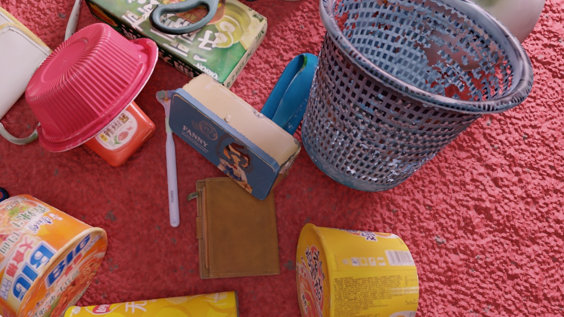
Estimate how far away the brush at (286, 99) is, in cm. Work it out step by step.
Edges: (315, 55), (276, 124)
True size parallel to the image plane ≈ 10.7 cm
Size in pixels = √((315 − 276)² + (124 − 55)²) = 79 px
Focal length ≈ 480 px
Distance from the camera = focal length × true size / size in pixels = 480 × 10.7 / 79 = 65.0 cm
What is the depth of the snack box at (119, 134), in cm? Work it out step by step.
Edges: (100, 156), (147, 116)
True size parallel to the image plane ≈ 8.3 cm
Size in pixels = √((147 − 100)² + (156 − 116)²) = 62 px
Distance from the camera = focal length × true size / size in pixels = 480 × 8.3 / 62 = 64.3 cm
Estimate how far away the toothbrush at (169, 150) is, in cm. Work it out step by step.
Edges: (163, 90), (172, 226)
True size parallel to the image plane ≈ 18.8 cm
Size in pixels = √((172 − 163)² + (226 − 90)²) = 136 px
Distance from the camera = focal length × true size / size in pixels = 480 × 18.8 / 136 = 66.4 cm
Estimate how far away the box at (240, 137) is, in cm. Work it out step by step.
Edges: (166, 91), (281, 179)
True size parallel to the image plane ≈ 18.6 cm
Size in pixels = √((281 − 166)² + (179 − 91)²) = 145 px
Distance from the camera = focal length × true size / size in pixels = 480 × 18.6 / 145 = 61.6 cm
